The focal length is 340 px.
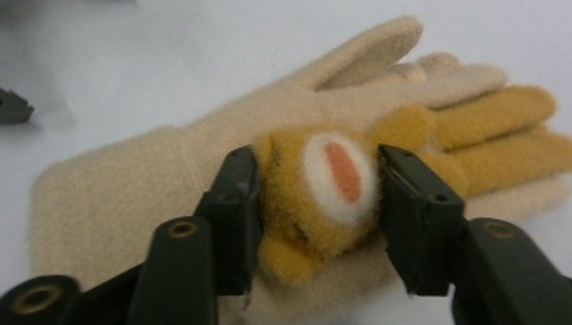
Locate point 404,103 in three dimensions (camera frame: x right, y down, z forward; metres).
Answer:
(0.047, -0.023, 0.132)

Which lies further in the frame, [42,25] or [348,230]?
[42,25]

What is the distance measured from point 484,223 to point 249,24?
0.17 m

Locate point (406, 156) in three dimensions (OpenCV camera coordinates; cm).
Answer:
(3.4, -0.2, 9.5)

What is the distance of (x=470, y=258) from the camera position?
67 mm

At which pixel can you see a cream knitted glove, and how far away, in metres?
(195, 178), 0.111 metres

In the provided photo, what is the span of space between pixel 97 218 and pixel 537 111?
0.558ft

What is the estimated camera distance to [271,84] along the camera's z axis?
17.1 centimetres

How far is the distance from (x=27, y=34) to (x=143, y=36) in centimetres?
6.4

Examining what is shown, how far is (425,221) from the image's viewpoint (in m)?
0.07

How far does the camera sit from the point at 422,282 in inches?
3.00

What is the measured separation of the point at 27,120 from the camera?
0.15m

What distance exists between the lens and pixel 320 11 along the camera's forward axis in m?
0.20

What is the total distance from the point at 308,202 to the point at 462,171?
0.193 ft

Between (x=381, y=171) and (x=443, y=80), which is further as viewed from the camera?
(x=443, y=80)

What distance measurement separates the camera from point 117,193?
108 mm

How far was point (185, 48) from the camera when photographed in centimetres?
18.3

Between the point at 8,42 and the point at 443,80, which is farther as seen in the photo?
the point at 8,42
